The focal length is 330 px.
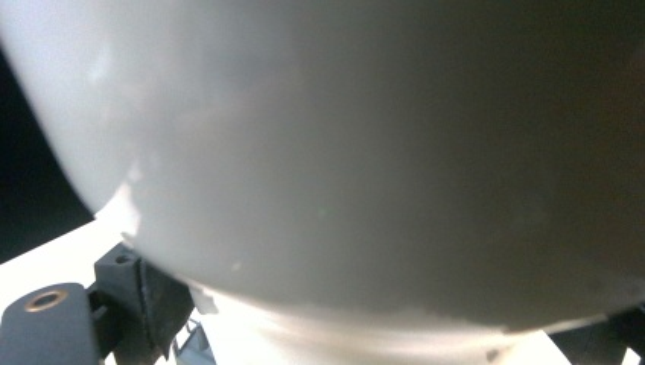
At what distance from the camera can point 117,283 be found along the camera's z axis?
0.233 ft

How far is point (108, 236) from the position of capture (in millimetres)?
467

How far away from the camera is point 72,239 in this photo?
0.458 m

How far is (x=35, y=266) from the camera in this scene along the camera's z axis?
0.406 metres

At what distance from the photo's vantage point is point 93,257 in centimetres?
42.4

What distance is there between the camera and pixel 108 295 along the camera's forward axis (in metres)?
0.072

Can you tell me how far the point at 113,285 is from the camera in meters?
0.071
